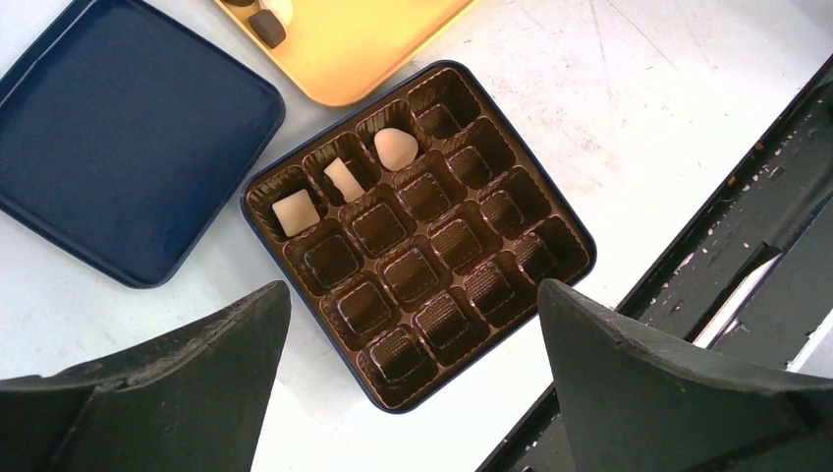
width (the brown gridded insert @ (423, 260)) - 7 inches.
